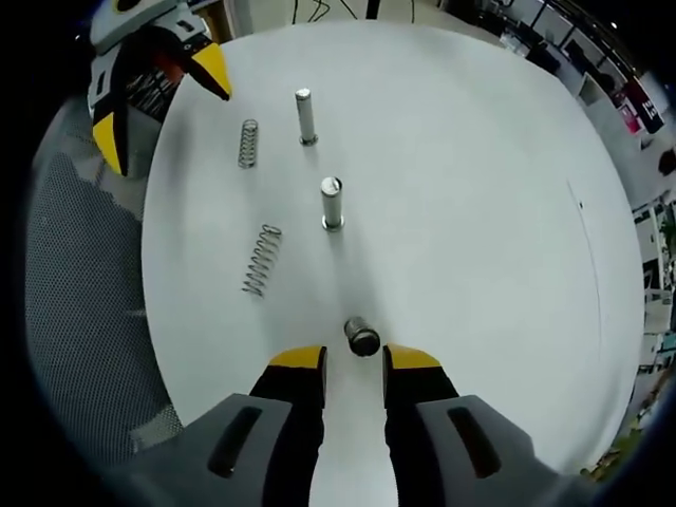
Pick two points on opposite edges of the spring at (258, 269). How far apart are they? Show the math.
Real span: about 5.4 cm
Edges: (251, 293), (273, 227)
Span in pixels = sqrt((273 - 251)^2 + (293 - 227)^2) = 70 px
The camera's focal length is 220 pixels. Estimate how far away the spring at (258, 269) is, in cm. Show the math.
Depth = focal length * real span / span in pixels = 220 * 5.4 / 70 = 17.0 cm
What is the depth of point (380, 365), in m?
0.15
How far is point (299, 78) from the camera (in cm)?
21.6
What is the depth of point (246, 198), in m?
0.17
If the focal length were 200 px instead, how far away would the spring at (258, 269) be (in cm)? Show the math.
Depth = focal length * real span / span in pixels = 200 * 5.4 / 70 = 15.4 cm
